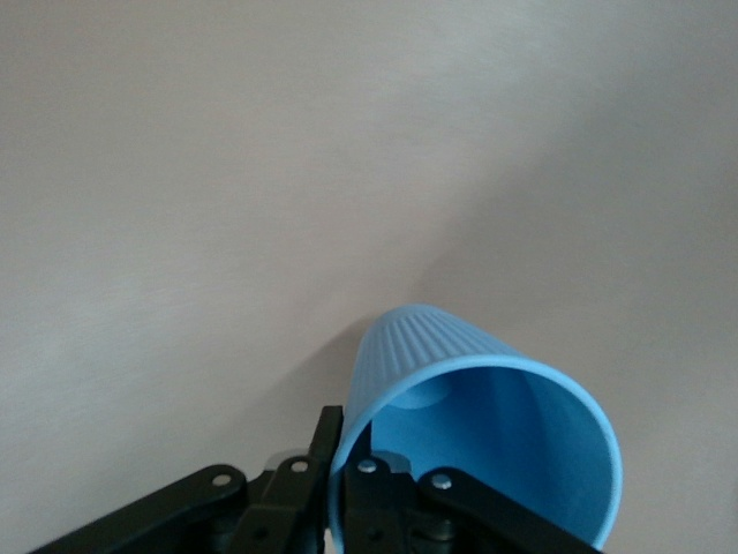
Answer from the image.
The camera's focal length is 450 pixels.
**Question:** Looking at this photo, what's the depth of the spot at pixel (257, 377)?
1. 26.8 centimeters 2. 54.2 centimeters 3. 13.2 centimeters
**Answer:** 1

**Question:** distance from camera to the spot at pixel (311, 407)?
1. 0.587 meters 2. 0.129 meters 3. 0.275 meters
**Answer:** 3

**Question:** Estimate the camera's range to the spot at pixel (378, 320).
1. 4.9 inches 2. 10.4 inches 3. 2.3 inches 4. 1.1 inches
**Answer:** 2

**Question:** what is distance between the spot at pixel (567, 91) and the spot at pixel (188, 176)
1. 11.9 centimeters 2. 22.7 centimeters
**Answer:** 2

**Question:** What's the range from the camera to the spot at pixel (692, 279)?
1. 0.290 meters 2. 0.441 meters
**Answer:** 1

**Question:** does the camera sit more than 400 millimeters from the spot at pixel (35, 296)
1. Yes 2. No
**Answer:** 2

